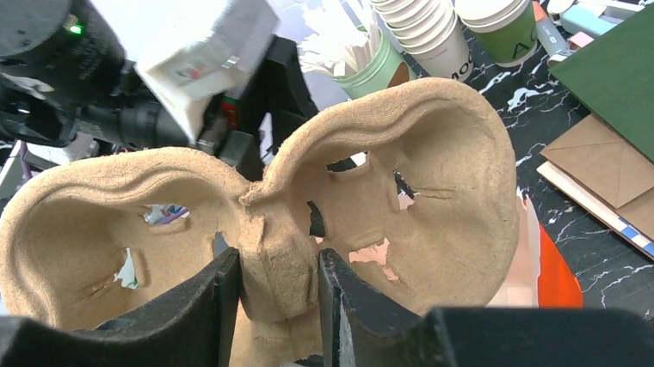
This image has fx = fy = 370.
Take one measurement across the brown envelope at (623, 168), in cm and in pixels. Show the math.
True size ≈ 6.1 cm
Edge pixels: (600, 198), (637, 151)
Apparent size = √((637 - 600)² + (198 - 151)²) = 60 px
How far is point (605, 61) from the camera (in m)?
0.440
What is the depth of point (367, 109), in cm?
12.8
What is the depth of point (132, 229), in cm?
17.0
